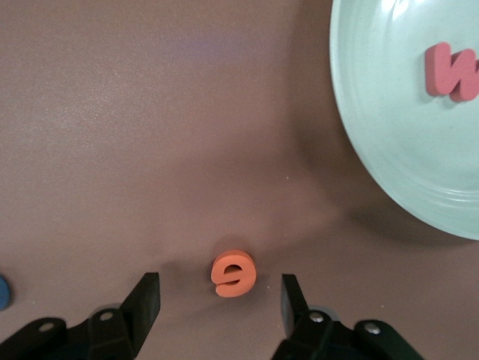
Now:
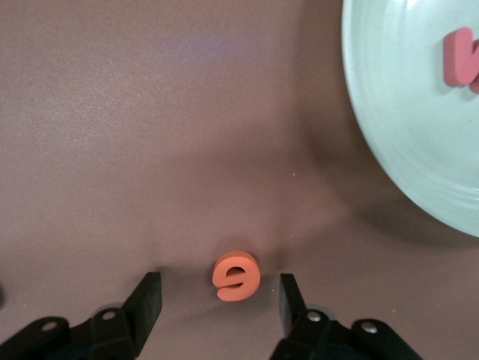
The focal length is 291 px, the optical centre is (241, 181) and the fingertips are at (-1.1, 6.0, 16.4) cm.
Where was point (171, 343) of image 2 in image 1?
[172, 338]
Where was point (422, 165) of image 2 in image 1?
[406, 169]
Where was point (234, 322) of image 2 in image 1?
[232, 318]
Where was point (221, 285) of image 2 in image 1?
[219, 282]
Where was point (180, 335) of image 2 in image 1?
[180, 330]
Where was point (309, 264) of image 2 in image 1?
[302, 262]
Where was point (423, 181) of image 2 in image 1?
[408, 183]
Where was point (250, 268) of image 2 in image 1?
[246, 266]
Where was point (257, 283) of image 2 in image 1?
[253, 280]
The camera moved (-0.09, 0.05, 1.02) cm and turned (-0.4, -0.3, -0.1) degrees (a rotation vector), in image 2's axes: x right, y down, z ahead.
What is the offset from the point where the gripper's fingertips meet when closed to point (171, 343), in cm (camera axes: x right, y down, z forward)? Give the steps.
Same point in image 1: (172, 338)
Lens distortion: small
With the camera's turn undone = (172, 338) rotated by (0.4, 0.3, 0.1) degrees = (174, 335)
Shift in y = 335 - 343 = -8 px, too small to triangulate
Depth by eye ~ 16.8 cm
Right of the camera ~ -4.1 cm
Down from the camera ~ 9.5 cm
Offset = (right, down, depth) - fingertips = (-4.1, 9.5, 16.8) - (-1.1, 6.0, 16.4) = (-3.0, 3.5, 0.4) cm
Between the fingers? no
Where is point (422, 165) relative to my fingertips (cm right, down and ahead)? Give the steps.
Same point in image 1: (406, 169)
Lens distortion: small
With the camera's turn undone = (406, 169) rotated by (0.4, 0.3, 0.1) degrees = (408, 167)
Shift in x = 408 - 422 = -14 px
Pixels from centre = 408 - 241 = 167 px
Depth = (focal length * move right - pixels from centre * move ahead) / shift = (291 * (-0.09) - 167 * 1.02) / (-14) = (-26.19 - 170.34) / (-14) = -196.53 / (-14) = 14.0 cm
Right of the camera = (x - centre x) * depth / focal length = (422 - 241) * 14.0 / 291 = 8.7 cm
Down from the camera = (y - centre y) * depth / focal length = (165 - 181) * 14.0 / 291 = -0.8 cm
Offset = (right, down, depth) - fingertips = (8.7, -0.8, 14.0) - (-1.1, 6.0, 16.4) = (9.8, -6.8, -2.4) cm
Between the fingers? no
